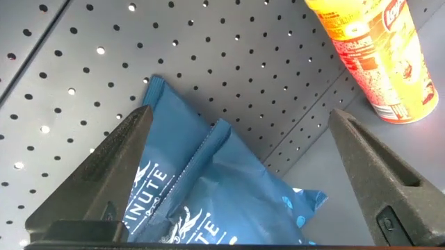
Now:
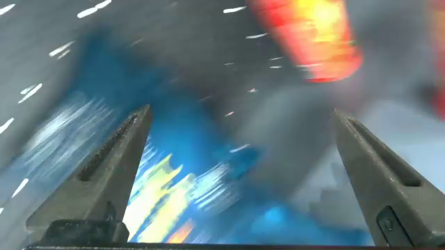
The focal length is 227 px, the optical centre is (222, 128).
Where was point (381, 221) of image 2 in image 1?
on the gripper
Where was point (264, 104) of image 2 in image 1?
[321, 140]
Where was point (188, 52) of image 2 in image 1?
[245, 94]
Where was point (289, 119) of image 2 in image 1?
hidden
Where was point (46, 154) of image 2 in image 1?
hidden
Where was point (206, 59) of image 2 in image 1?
[264, 99]
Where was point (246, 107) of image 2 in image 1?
[301, 143]
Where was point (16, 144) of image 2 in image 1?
hidden
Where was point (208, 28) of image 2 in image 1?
[267, 68]
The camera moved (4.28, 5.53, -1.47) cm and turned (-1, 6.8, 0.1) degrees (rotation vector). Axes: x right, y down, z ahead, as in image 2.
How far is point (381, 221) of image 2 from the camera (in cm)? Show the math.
In image 1: it moves with the camera, so can't triangulate
Depth by eye ~ 8.2 cm
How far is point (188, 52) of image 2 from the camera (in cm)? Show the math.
In image 1: (245, 94)
Lens distortion: small
With the camera's turn undone = (245, 94) rotated by (1, -6.8, -0.1) degrees = (218, 90)
Parallax in y = 90 - 52 = 38 px
Pixels from centre = 90 - 128 = -38 px
Depth = (focal length * move down - pixels from centre * move ahead) / parallax = (227 * 5.53 - (-38) * (-1.47)) / 38 = (1255.31 - 55.86) / 38 = 1199.45 / 38 = 31.6 cm
